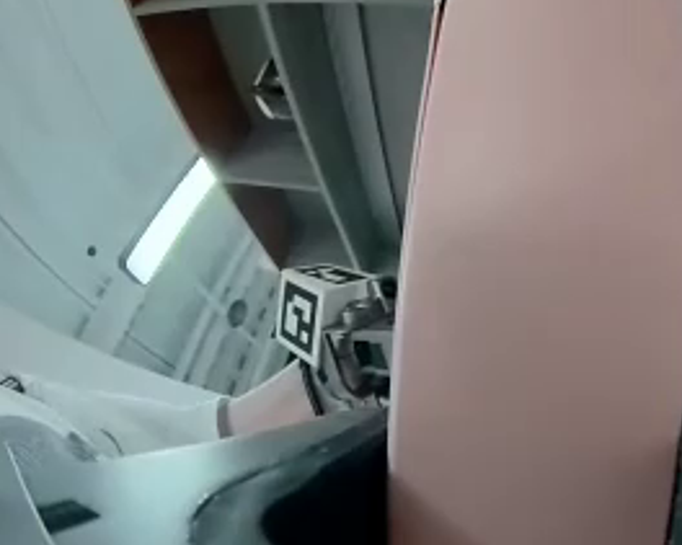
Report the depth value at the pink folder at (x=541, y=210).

approx. 2.5 inches

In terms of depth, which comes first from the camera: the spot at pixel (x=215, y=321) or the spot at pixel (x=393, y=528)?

the spot at pixel (x=393, y=528)

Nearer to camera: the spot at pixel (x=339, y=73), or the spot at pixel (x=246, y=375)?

the spot at pixel (x=339, y=73)

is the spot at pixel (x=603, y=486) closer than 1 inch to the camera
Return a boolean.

false

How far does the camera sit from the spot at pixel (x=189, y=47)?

approx. 23.6 inches

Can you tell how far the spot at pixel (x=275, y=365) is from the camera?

approx. 163.8 inches

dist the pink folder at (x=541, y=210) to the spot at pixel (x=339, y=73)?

approx. 23.8 inches

